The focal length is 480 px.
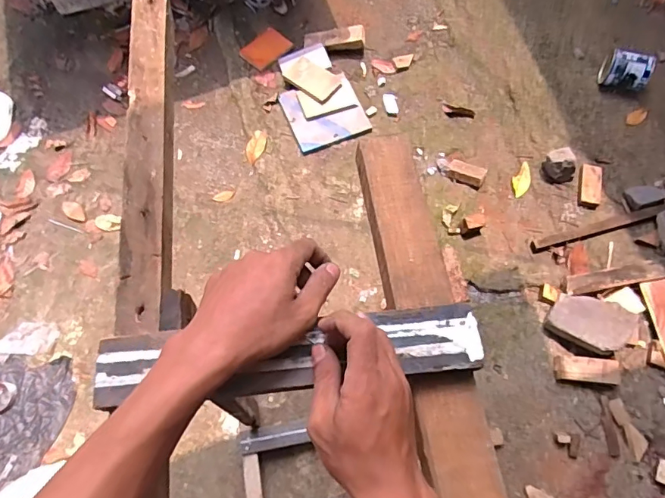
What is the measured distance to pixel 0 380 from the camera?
4.527ft

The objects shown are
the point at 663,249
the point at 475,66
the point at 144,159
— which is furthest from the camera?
the point at 475,66

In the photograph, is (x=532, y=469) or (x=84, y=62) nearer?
(x=532, y=469)

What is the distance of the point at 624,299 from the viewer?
52.58 inches

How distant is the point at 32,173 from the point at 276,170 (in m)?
0.827

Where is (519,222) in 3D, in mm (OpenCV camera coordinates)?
(572, -82, 1474)

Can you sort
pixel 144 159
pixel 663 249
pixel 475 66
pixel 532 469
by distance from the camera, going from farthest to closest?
pixel 475 66
pixel 663 249
pixel 532 469
pixel 144 159

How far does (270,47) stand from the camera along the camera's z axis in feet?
5.701

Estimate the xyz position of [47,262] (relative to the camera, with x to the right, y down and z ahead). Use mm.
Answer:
(-886, 41, 1500)

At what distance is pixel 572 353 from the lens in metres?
1.301

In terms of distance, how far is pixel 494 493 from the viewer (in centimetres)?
39.0

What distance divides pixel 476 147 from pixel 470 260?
38.6 centimetres

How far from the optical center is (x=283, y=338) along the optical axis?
1.163ft

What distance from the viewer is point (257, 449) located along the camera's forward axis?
1.207 meters

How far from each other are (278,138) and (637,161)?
1.135 meters

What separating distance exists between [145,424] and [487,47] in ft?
5.695

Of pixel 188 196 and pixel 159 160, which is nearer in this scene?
pixel 159 160

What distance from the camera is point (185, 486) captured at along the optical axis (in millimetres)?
1240

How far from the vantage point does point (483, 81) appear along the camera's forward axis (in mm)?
1646

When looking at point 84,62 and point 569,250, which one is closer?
point 569,250

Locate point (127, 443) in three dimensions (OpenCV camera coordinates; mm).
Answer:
(-127, 121, 300)

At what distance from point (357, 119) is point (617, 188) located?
2.717 ft

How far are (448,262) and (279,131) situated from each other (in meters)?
1.248
